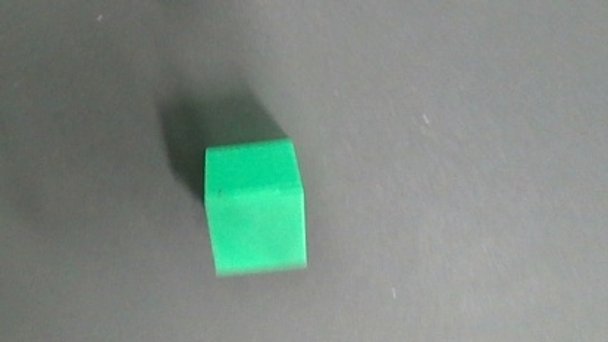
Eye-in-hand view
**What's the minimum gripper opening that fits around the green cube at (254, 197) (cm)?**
3.5 centimeters

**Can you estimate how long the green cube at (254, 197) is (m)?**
0.049 meters

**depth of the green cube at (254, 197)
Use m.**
0.206 meters

